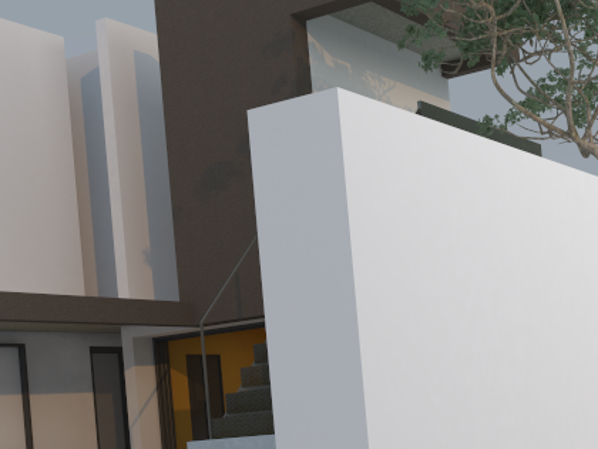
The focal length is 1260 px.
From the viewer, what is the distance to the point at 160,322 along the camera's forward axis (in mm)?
13246

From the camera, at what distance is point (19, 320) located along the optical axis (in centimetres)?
1156

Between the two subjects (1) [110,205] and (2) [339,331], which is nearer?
(2) [339,331]

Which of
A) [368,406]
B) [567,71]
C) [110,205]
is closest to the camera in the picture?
[368,406]

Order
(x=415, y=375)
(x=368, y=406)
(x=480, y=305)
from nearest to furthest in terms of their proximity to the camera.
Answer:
(x=368, y=406), (x=415, y=375), (x=480, y=305)

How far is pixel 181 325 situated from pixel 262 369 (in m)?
2.42

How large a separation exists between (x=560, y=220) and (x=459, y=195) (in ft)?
4.58

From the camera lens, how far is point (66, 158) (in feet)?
50.5

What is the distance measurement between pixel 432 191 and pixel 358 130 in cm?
72

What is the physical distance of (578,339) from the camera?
769 cm

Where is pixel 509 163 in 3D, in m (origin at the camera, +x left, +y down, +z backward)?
(-1.17, -0.34, -7.14)

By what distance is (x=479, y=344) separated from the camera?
255 inches

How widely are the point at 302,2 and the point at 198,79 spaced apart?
4.84ft

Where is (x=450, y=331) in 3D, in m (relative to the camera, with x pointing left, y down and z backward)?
(-0.75, 0.53, -6.22)

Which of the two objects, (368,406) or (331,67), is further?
(331,67)

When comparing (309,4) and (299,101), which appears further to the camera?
(309,4)

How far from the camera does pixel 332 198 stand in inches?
220

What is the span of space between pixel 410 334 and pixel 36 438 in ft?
30.1

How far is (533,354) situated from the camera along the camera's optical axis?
7056mm

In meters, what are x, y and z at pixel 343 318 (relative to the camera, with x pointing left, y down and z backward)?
(-0.20, 0.41, -5.51)

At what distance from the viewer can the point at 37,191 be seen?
14865 mm

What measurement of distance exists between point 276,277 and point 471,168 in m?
1.51

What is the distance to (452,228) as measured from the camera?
6.40 meters
